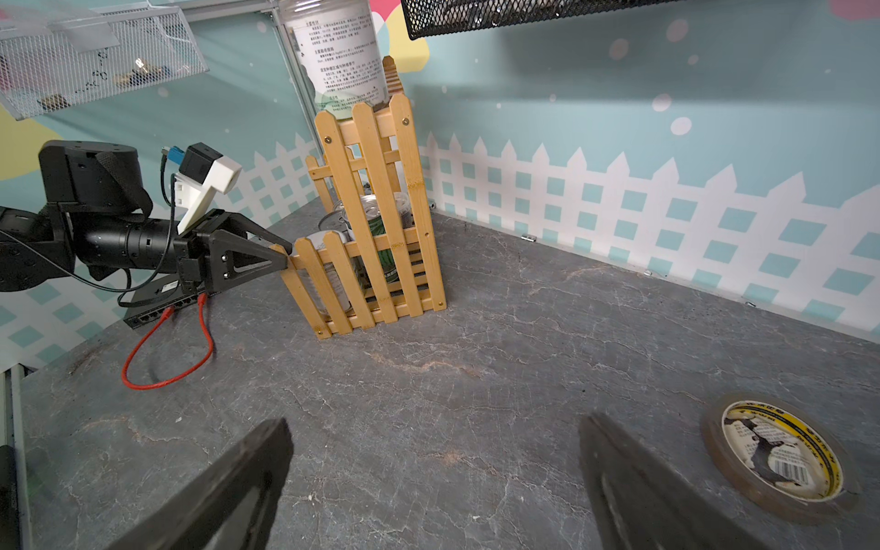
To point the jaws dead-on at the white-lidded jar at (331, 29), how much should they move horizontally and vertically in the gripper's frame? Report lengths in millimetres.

98 millimetres left, 144 millimetres up

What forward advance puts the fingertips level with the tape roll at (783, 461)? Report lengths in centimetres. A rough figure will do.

12 centimetres

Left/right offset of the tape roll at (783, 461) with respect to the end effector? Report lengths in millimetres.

320 millimetres right

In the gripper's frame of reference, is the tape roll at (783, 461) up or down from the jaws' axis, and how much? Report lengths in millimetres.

188 millimetres down

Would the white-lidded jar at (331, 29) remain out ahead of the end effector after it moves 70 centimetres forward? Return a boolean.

false

